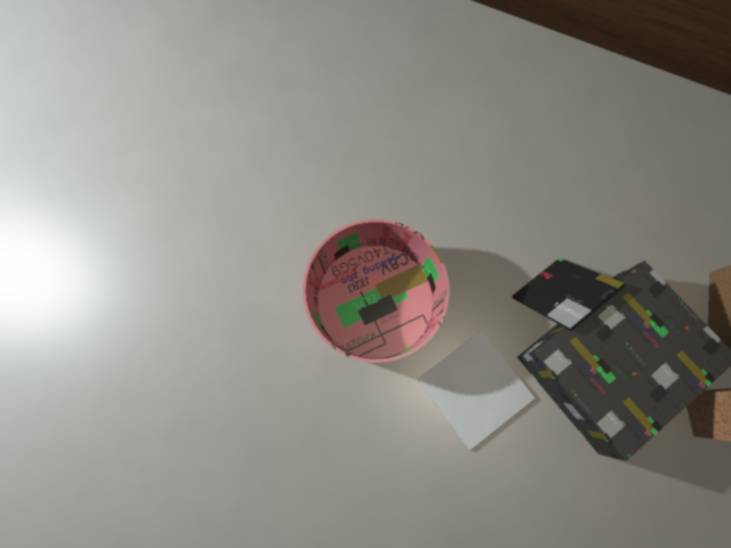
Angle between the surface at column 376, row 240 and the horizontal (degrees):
83
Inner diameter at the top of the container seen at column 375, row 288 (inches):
5
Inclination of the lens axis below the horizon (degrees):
76
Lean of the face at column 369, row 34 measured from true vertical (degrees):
90
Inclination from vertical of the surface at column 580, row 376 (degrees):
90
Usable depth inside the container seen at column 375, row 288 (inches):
2
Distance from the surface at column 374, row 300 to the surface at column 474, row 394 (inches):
5
